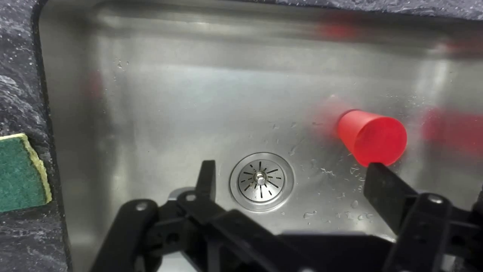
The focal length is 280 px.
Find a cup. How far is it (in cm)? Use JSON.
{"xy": [371, 137], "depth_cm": 41.1}
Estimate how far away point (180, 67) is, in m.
0.429
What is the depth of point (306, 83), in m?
0.451
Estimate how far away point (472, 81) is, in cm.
39.8
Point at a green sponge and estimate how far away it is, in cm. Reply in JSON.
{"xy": [20, 177], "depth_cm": 31.2}
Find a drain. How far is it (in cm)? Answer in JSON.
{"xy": [260, 181], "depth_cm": 50.6}
